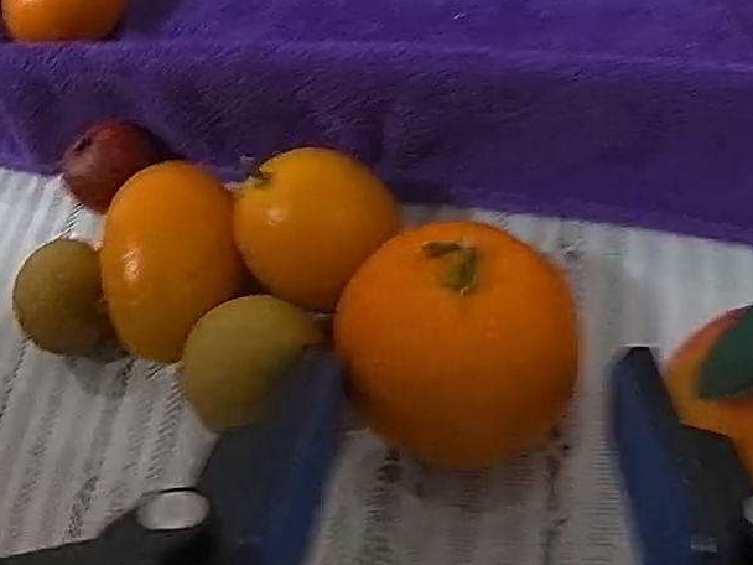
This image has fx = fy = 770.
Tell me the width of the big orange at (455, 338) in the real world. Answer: 4.0 centimeters
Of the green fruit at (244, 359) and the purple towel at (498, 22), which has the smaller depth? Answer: The green fruit
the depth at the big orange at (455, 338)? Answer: 11.4 centimeters
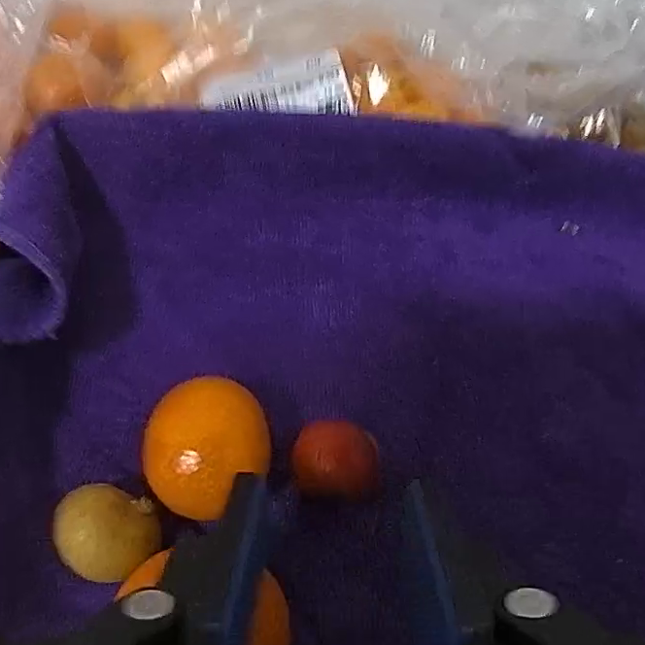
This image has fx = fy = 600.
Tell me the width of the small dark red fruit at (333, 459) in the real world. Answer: 2.2 centimeters
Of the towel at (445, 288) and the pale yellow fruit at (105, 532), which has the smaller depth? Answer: The pale yellow fruit
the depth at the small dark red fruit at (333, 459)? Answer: 14.4 centimeters
